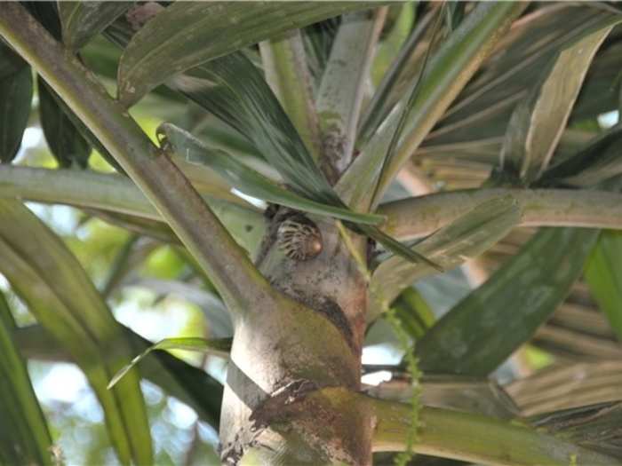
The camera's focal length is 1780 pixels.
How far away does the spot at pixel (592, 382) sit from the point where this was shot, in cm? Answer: approx. 246.0 centimeters
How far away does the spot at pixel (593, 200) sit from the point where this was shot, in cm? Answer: approx. 206.1 centimeters
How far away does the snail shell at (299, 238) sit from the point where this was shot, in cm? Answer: approx. 192.2 centimeters
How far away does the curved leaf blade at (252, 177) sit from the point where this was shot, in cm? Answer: approx. 175.7 centimeters
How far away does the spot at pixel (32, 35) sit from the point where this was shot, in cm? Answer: approx. 180.8 centimeters
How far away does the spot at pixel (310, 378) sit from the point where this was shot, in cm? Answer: approx. 178.3 centimeters
